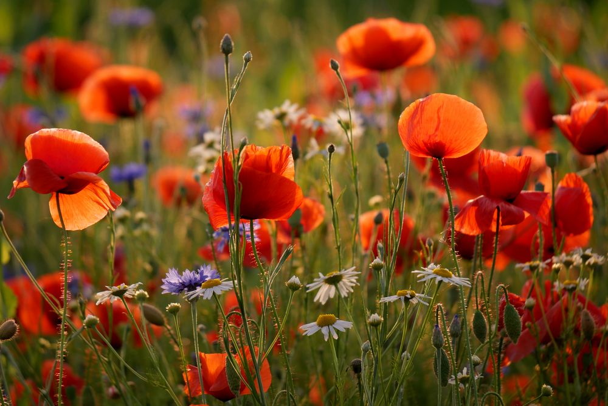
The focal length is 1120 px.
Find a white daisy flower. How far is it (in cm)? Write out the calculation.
Pixel: (441, 276)
Opposite edges: (413, 271), (470, 282)
Size in pixels = √((470 - 413)² + (282 - 271)²) = 58 px
Actual size ≈ 3.2 cm
Depth = focal length · actual size / size in pixels = 1120 · 3.2 / 58 = 61.8 cm
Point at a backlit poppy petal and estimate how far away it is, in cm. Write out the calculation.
Pixel: (441, 126)
Opposite edges: (398, 128), (487, 126)
Size in pixels = √((487 - 398)² + (128 - 126)²) = 89 px
Actual size ≈ 5.2 cm
Depth = focal length · actual size / size in pixels = 1120 · 5.2 / 89 = 65.4 cm
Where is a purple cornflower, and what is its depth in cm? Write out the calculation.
Pixel: (187, 279)
Opposite edges: (160, 287), (218, 272)
Size in pixels = √((218 - 160)² + (287 - 272)²) = 60 px
Actual size ≈ 3.5 cm
Depth = focal length · actual size / size in pixels = 1120 · 3.5 / 60 = 65.3 cm
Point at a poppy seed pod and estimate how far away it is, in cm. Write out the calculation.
Pixel: (512, 322)
Opposite edges: (509, 303), (515, 343)
Size in pixels = √((515 - 509)² + (343 - 303)²) = 40 px
Actual size ≈ 2.3 cm
Depth = focal length · actual size / size in pixels = 1120 · 2.3 / 40 = 64.4 cm
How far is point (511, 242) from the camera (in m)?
0.800
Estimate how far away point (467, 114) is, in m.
0.661
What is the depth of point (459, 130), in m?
0.663
